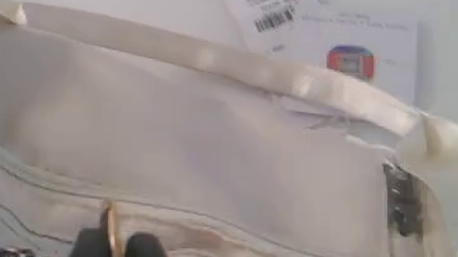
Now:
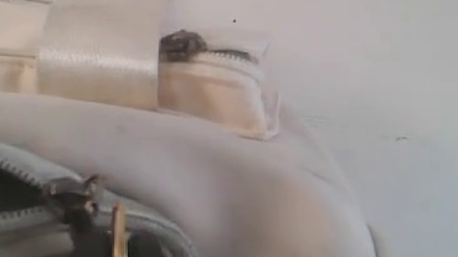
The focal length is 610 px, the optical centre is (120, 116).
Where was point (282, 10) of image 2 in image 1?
out of view
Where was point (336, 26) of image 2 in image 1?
out of view
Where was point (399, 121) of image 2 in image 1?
out of view
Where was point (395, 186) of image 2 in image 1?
out of view
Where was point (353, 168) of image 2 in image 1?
out of view
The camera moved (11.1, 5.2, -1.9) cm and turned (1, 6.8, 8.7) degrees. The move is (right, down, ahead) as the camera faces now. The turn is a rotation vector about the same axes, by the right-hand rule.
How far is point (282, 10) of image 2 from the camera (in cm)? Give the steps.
Same point in image 1: out of view, so can't triangulate
Depth ≈ 34.2 cm
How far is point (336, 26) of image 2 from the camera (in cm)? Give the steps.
Same point in image 1: out of view, so can't triangulate
Depth ≈ 33.7 cm
